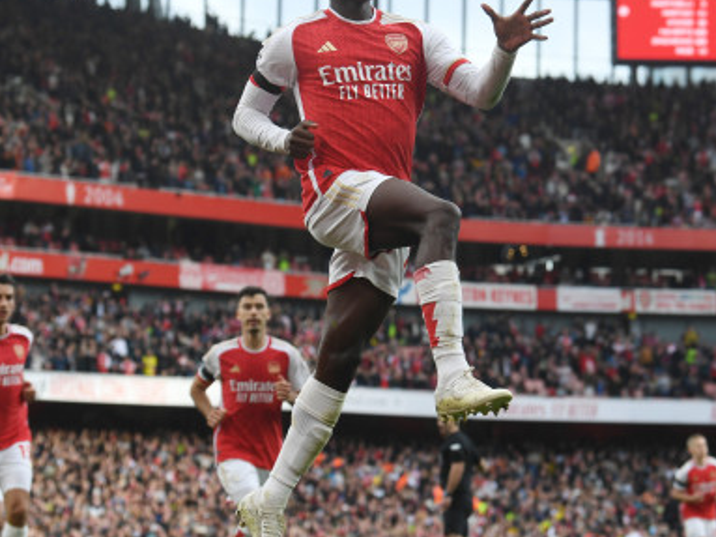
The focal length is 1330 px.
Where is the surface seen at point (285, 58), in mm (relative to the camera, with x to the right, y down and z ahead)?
(-369, -1063, 6755)

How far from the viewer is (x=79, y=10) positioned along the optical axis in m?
45.6

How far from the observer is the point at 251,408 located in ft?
42.0

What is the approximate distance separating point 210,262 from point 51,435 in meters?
9.58

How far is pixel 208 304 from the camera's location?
4182cm

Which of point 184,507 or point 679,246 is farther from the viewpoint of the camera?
point 679,246

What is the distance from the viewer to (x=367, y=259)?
658cm

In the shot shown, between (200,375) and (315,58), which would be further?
(200,375)

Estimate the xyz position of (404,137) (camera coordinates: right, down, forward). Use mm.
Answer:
(234, -655, 6646)

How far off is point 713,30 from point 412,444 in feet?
59.2

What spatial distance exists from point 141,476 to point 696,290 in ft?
71.5

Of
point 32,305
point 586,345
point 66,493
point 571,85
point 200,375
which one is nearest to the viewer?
point 200,375

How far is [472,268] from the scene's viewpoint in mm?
46546

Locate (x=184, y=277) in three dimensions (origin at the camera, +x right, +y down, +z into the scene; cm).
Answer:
(-525, 28, 4033)

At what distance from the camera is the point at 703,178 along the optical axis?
4793 centimetres

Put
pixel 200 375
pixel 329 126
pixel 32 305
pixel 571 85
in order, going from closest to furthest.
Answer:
pixel 329 126 → pixel 200 375 → pixel 32 305 → pixel 571 85

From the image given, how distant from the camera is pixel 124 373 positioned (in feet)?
119

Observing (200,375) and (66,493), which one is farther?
(66,493)

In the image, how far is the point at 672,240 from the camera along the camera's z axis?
44.8 metres

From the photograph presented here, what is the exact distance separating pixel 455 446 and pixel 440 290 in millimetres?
10792

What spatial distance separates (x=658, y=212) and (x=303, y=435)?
40383 mm

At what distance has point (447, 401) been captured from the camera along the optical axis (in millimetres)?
5859

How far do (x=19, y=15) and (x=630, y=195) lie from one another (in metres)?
21.7
